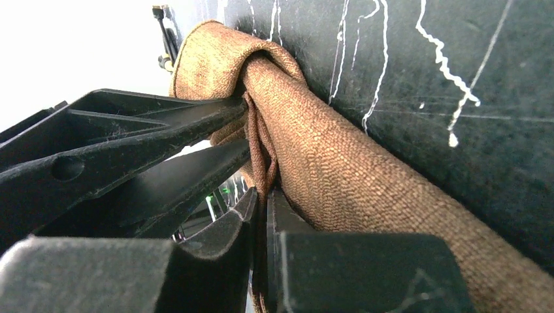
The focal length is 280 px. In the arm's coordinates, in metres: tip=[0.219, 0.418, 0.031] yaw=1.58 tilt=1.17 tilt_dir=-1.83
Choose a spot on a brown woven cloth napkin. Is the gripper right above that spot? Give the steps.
Brown woven cloth napkin: at (355, 190)
Spot straight below the gripper: (262, 192)
Gap right in the image ≈ 0.060 m
Gap up in the image ≈ 0.051 m
Image right, in the arm's axes = (cos(yaw), sin(yaw)) = (cos(1.58), sin(1.58)) = (-0.009, 1.000)
Image up, in the arm's axes = (-sin(yaw), cos(yaw)) = (-1.000, -0.009)
Move = gap right × image right + gap up × image up = 0.060 × (-0.009, 1.000) + 0.051 × (-1.000, -0.009) = (-0.052, 0.060) m
New position = tip + move = (0.219, 0.418) + (-0.052, 0.060) = (0.167, 0.478) m
Length of the move = √((-0.052)² + 0.060²) = 0.079 m
Lined up (within 0.02 m)? 0.079 ≥ 0.02, so no
